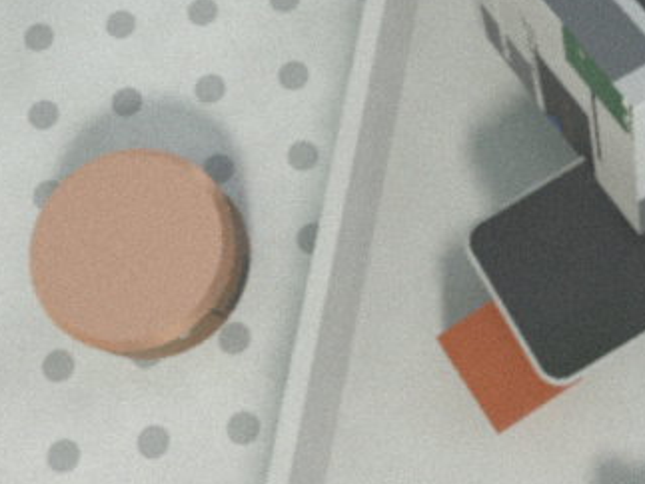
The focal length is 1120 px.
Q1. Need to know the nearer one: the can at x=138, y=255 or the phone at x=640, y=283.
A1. The phone

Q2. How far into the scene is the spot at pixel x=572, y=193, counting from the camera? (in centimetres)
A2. 41.4 cm

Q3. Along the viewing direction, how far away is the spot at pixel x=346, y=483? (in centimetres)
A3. 46.1 cm

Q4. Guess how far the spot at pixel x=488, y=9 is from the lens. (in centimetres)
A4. 43.6 cm

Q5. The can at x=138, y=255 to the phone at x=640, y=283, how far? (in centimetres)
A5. 20.0 cm

